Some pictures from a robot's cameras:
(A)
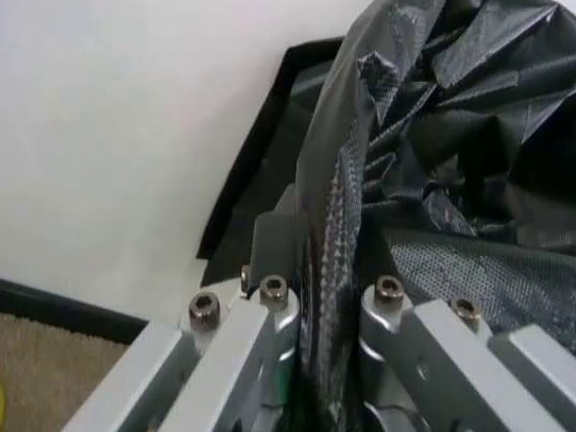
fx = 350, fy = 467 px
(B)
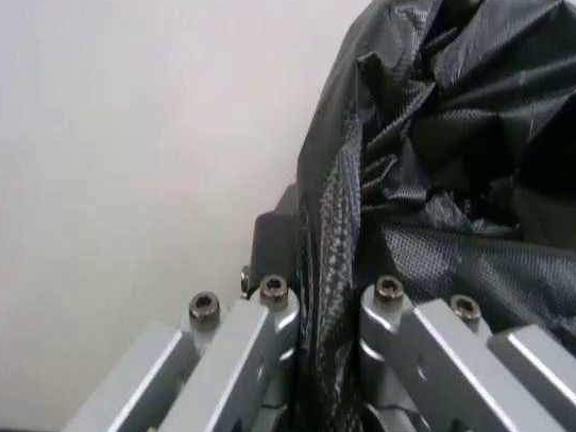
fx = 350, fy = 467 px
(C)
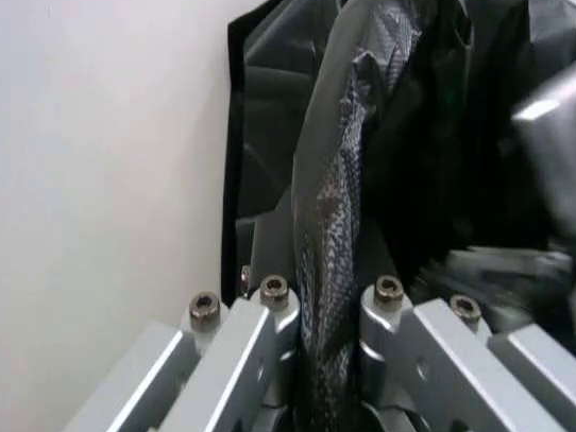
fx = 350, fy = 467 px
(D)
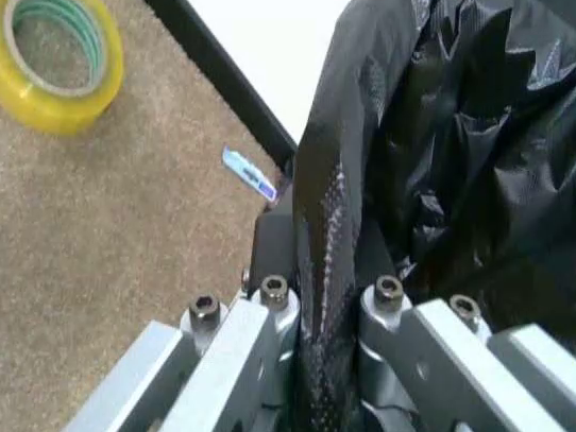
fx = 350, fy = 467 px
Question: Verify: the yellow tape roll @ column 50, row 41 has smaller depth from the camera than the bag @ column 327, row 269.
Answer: No

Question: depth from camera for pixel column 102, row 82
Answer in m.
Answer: About 0.354 meters

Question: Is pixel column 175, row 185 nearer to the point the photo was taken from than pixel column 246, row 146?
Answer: Yes

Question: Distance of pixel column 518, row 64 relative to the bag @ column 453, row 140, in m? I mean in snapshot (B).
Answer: About 0.036 meters

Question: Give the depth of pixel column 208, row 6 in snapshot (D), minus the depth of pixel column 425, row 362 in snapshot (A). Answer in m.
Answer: 0.351 meters

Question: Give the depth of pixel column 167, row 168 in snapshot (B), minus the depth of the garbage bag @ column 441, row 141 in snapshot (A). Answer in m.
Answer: 0.222 meters

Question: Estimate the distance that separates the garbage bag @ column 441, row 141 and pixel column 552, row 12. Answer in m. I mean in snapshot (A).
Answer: About 0.060 meters

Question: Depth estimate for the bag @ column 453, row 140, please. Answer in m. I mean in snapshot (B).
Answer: About 0.157 meters

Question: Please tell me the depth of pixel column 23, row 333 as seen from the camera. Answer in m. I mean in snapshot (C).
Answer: About 0.363 meters

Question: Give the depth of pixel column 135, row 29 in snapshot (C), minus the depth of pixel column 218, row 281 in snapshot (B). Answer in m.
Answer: -0.099 meters

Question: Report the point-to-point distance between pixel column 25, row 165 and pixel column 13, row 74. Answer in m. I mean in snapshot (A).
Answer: About 0.085 meters

